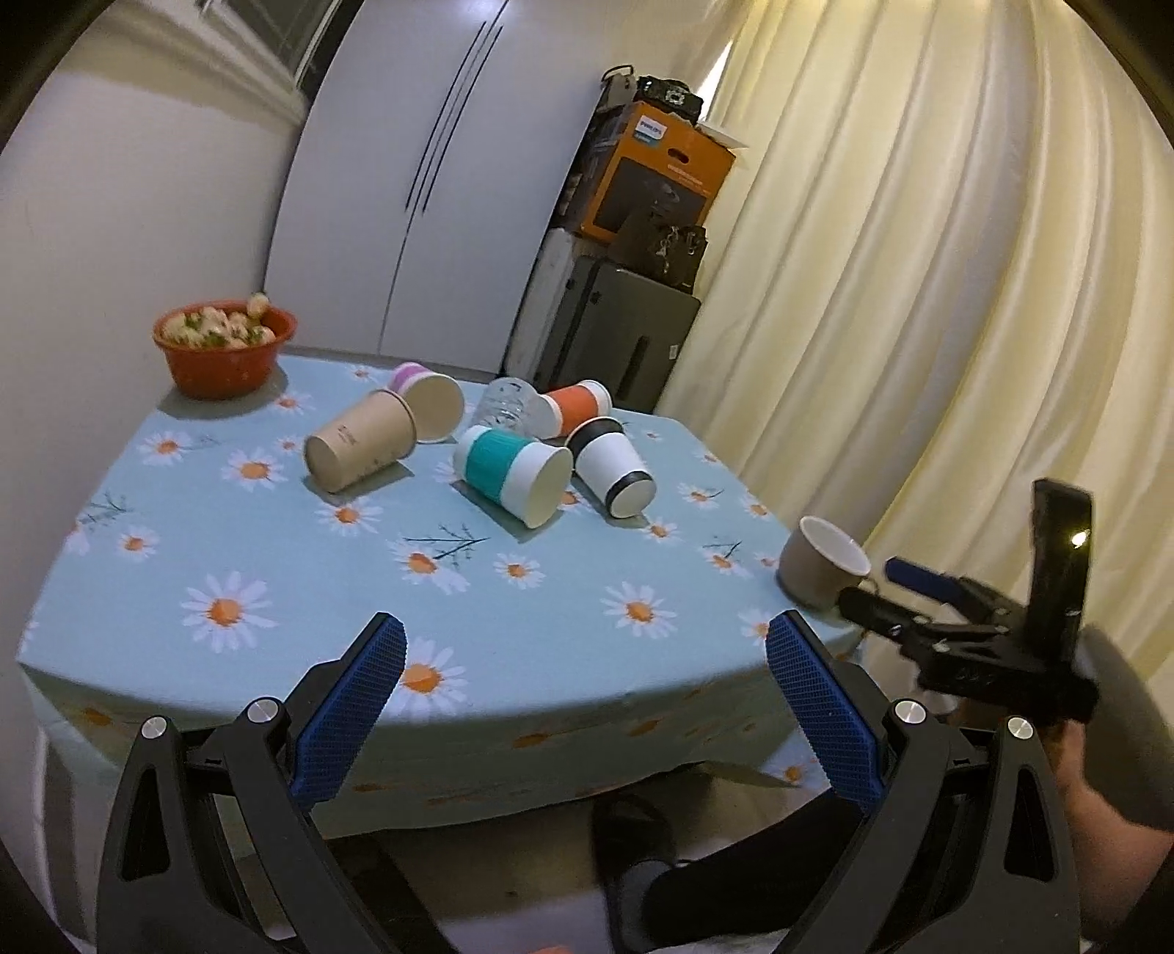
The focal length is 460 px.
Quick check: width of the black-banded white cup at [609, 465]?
Approx. 6.2 cm.
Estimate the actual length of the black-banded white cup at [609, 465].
Approx. 11.0 cm.
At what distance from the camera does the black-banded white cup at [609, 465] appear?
Approx. 45.4 cm.
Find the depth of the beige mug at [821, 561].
Approx. 41.5 cm.
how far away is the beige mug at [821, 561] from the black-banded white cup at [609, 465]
Approx. 24.0 cm.
